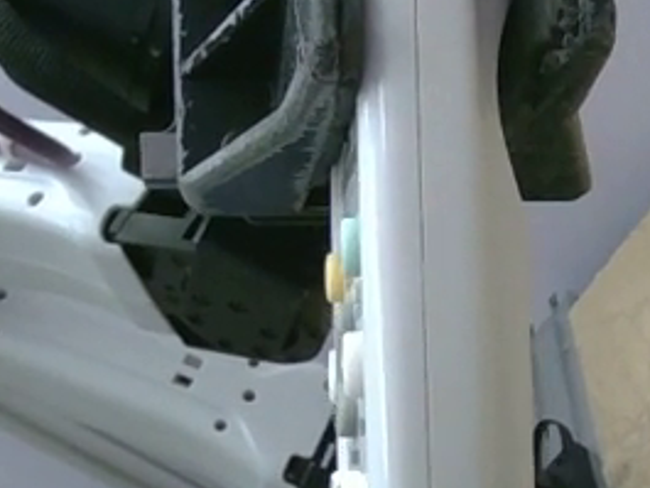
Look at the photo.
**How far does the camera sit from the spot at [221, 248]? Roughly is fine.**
Estimated at 32 cm.

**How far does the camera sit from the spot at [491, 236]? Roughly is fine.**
Estimated at 12 cm.

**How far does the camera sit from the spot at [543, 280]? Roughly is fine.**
Estimated at 76 cm.

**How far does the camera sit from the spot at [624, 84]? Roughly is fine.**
Estimated at 70 cm.

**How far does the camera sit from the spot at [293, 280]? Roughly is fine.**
Estimated at 32 cm.

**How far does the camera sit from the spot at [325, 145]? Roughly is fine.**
Estimated at 14 cm.

